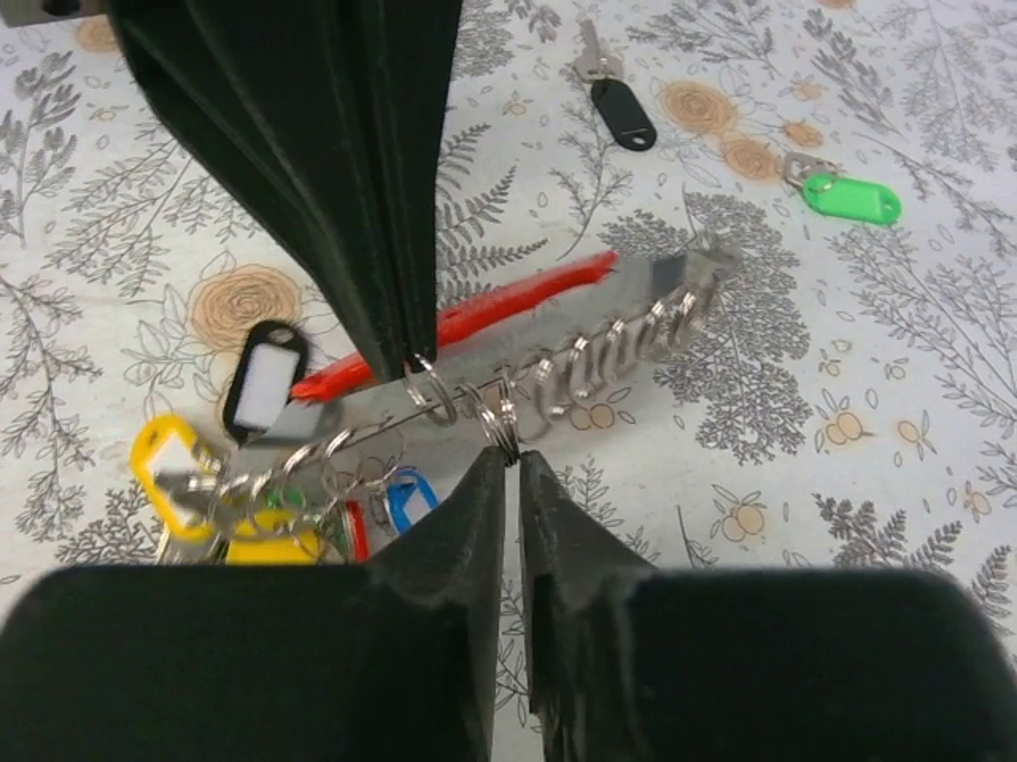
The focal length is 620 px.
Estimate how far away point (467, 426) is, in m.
0.210
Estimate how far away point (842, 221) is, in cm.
28.4
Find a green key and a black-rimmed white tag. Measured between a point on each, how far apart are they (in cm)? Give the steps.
Green key: at (831, 194), depth ≈ 28.6 cm
Black-rimmed white tag: at (277, 353), depth ≈ 21.7 cm
Difference across the image ≈ 24.3 cm
Depth difference = 28.6 - 21.7 = 6.9 cm
Total distance = √(difference across the image² + depth difference²) = √(24.3² + 6.9²) = 25.3 cm
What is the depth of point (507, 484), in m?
0.204
